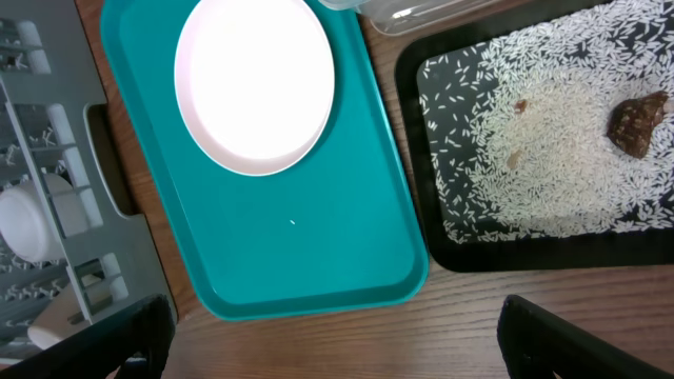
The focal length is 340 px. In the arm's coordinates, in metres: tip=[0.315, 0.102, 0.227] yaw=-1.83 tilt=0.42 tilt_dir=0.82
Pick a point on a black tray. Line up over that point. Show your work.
Black tray: pixel (637, 247)
Where the gripper would land: (429, 171)
Error right in the picture ≈ 0.156 m
Error up in the picture ≈ -0.045 m
Picture right, in the arm's axes = (cos(yaw), sin(yaw)) = (cos(-1.83), sin(-1.83)) = (-0.256, -0.967)
Picture up, in the arm's axes = (-sin(yaw), cos(yaw)) = (0.967, -0.256)
Move = error right · picture right + error up · picture up = 0.156 · (-0.256, -0.967) + (-0.045) · (0.967, -0.256) = (-0.083, -0.139) m
Target = tip + move = (0.315, 0.102) + (-0.083, -0.139) = (0.232, -0.037) m
Distance to move = √((-0.083)² + (-0.139)²) = 0.162 m
Already lined up (within 0.02 m)? 0.162 ≥ 0.02, so no
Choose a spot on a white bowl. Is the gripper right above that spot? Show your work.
White bowl: pixel (254, 73)
Where the gripper would land: (429, 171)
Error right in the picture ≈ -0.180 m
Error up in the picture ≈ 0.089 m
Picture right, in the arm's axes = (cos(yaw), sin(yaw)) = (cos(-1.83), sin(-1.83)) = (-0.256, -0.967)
Picture up, in the arm's axes = (-sin(yaw), cos(yaw)) = (0.967, -0.256)
Move = error right · picture right + error up · picture up = -0.180 · (-0.256, -0.967) + 0.089 · (0.967, -0.256) = (0.132, 0.151) m
Target = tip + move = (0.315, 0.102) + (0.132, 0.151) = (0.447, 0.253) m
Distance to move = √(0.132² + 0.151²) = 0.201 m
Lined up (within 0.02 m)? 0.201 ≥ 0.02, so no
